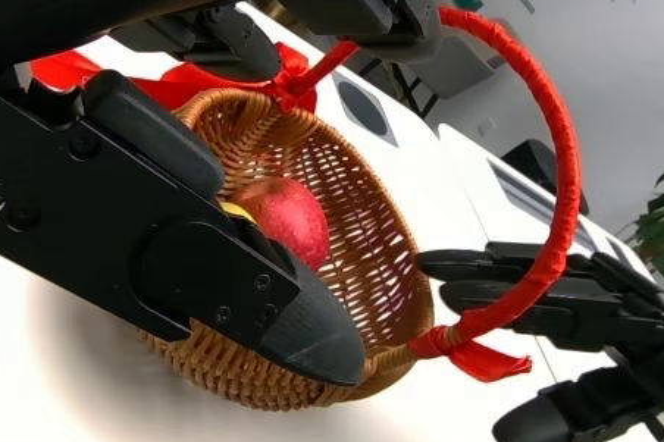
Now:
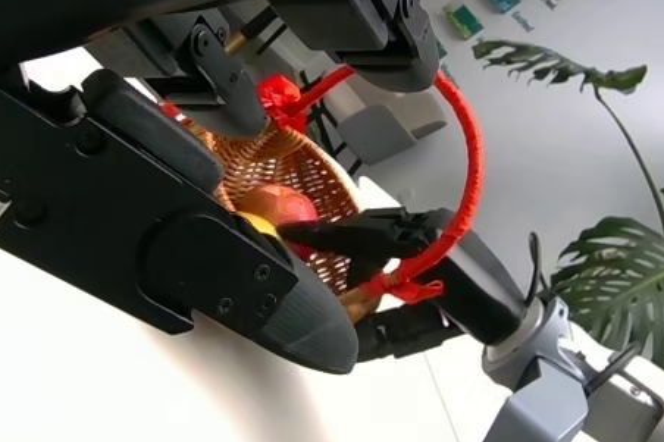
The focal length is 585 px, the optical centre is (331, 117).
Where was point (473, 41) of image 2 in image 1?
out of view
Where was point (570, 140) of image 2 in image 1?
[662, 54]
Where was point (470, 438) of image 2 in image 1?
hidden
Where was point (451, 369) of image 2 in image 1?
hidden
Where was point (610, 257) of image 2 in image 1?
out of view
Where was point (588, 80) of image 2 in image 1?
out of view
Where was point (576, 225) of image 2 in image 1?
out of view
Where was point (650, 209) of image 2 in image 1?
out of view
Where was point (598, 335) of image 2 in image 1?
out of view
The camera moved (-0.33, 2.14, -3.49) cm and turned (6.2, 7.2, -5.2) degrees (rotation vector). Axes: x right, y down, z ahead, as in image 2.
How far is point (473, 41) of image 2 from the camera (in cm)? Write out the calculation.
In image 1: out of view, so can't triangulate
Depth ~ 363.8 cm
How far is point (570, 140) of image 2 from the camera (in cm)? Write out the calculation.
In image 1: (662, 54)
Lens distortion: small
Without the rotation = (662, 54) rotated by (-6.2, -7.2, 5.2) degrees = (571, 145)
Parallax in y = 145 - 140 = 5 px, too small to triangulate
Depth ~ 296.2 cm
